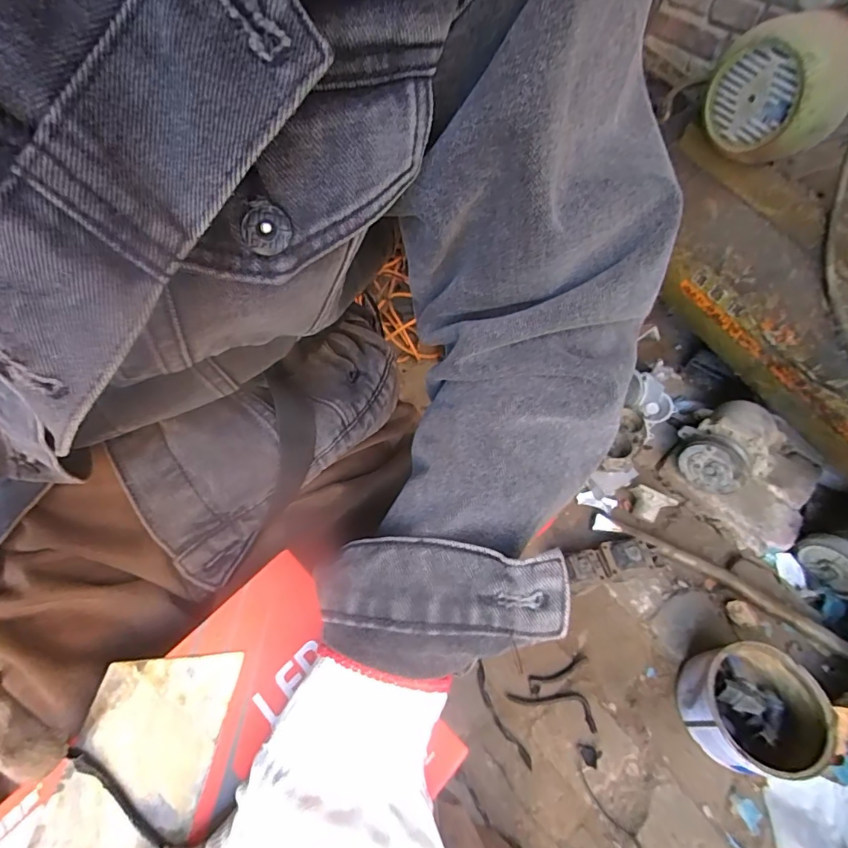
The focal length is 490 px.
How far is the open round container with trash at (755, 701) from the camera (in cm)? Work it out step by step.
Edges: (677, 709), (834, 709)
Physical size ≈ 21.7 cm
Size in the image = 834 − 677 = 157 px
Depth = focal length × physical size ÷ size in the image = 490 × 21.7 ÷ 157 = 67.7 cm
